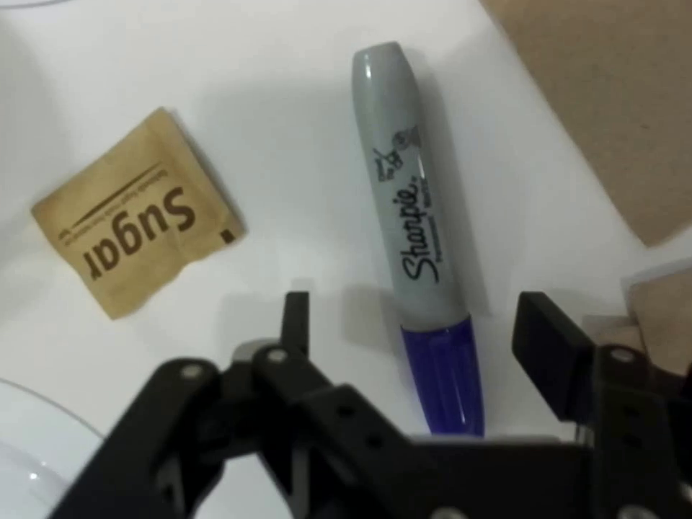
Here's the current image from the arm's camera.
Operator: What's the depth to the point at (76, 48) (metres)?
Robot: About 0.162 m from the camera.
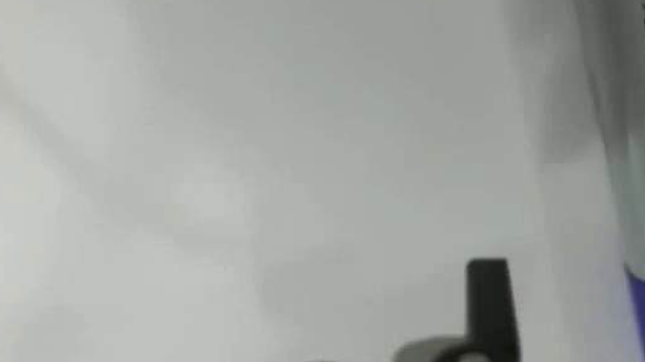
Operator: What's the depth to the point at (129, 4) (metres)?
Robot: About 0.176 m from the camera.
